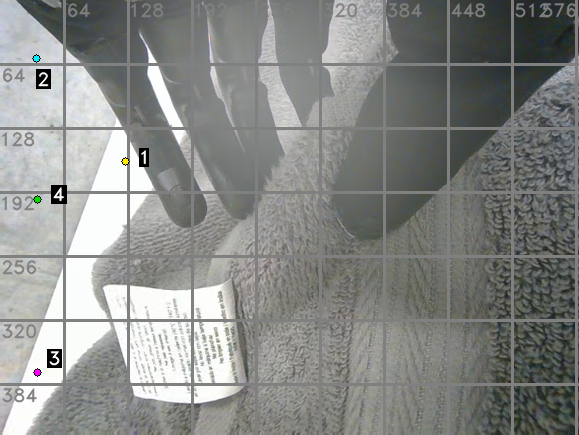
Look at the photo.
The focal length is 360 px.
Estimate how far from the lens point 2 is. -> 0.520 m
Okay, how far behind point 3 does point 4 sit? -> 0.090 m
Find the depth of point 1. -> 0.452 m
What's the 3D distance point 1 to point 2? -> 0.242 m
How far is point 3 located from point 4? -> 0.228 m
